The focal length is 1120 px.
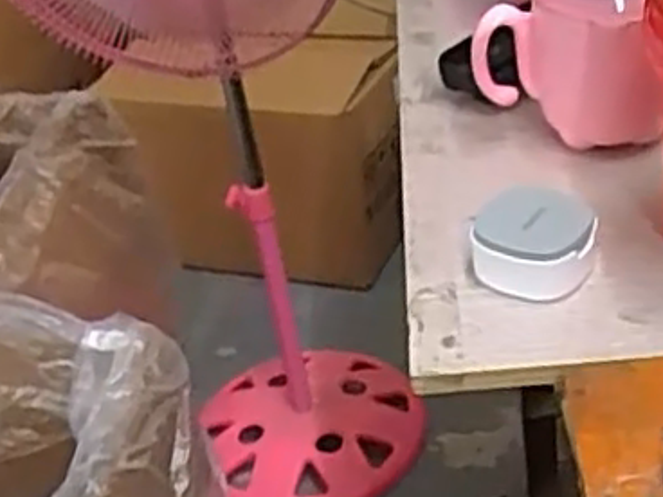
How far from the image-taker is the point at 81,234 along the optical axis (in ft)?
4.230

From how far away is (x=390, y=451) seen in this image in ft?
4.646

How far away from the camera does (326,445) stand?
4.685 ft

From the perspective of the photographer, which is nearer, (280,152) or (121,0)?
(121,0)

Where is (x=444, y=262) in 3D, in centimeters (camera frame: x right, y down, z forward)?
(5.5, 0.7, 54.7)

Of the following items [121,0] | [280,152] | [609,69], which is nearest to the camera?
[609,69]

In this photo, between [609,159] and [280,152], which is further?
[280,152]

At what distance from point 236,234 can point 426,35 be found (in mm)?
981

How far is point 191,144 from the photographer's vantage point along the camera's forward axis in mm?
1591

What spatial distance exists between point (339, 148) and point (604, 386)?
3.974 feet

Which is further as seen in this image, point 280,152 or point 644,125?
point 280,152

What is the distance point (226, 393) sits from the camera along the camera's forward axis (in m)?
1.534

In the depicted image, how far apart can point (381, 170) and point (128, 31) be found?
23.05 inches

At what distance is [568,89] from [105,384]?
0.457m

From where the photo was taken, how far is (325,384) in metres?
1.499

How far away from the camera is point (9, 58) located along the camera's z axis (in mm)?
1712

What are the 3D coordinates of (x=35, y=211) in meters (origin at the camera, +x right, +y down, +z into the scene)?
(-0.301, -0.037, 1.203)

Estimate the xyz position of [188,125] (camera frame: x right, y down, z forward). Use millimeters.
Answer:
(-191, -167, 1568)

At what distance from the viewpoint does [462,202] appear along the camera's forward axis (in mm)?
578

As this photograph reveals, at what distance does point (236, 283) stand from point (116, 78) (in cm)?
38.6

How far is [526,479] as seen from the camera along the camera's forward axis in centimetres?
132.0

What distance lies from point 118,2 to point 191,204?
0.609m

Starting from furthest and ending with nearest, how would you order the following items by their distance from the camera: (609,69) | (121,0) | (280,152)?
1. (280,152)
2. (121,0)
3. (609,69)
